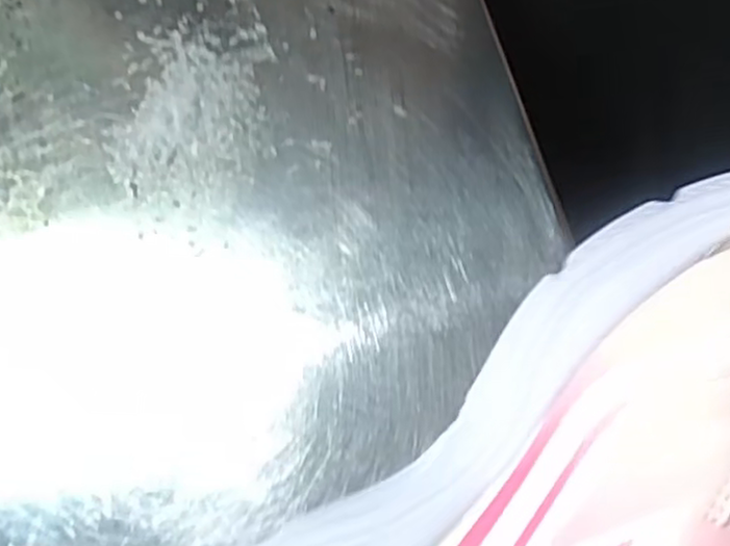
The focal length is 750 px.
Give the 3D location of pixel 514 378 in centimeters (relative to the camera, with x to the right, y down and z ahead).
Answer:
(3.7, 2.6, 18.0)

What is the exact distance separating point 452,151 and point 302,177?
0.188 ft

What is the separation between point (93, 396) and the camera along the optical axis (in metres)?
0.276

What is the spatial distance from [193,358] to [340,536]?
113 mm

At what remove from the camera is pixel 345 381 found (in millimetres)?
267

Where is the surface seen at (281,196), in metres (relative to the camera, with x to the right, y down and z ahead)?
(-0.030, -0.029, 0.286)

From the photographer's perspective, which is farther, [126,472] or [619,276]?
[126,472]

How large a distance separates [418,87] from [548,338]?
14.7 centimetres

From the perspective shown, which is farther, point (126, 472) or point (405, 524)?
point (126, 472)

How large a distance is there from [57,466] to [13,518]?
0.021m

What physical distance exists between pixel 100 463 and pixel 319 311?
0.090 m

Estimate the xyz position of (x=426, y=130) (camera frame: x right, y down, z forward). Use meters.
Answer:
(0.024, -0.054, 0.286)

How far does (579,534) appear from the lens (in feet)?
0.476

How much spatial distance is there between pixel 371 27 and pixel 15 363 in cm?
18.3

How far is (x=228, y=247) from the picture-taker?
0.932 ft

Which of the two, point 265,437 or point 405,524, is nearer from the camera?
point 405,524

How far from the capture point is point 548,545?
0.147 meters

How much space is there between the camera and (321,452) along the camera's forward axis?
0.260 m

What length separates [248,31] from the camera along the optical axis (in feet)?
1.004

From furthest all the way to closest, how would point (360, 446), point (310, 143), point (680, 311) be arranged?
point (310, 143) > point (360, 446) > point (680, 311)

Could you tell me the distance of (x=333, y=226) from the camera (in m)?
0.280

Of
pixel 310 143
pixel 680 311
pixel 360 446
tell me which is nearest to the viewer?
pixel 680 311

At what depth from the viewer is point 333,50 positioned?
299 mm
